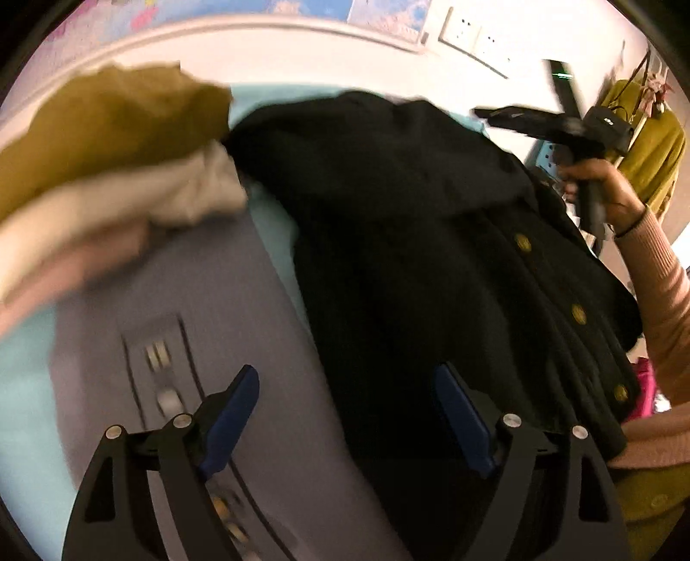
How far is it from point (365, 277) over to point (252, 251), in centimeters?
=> roughly 7.0 centimeters
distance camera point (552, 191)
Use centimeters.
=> roughly 23.5 centimeters
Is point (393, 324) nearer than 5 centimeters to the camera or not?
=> no
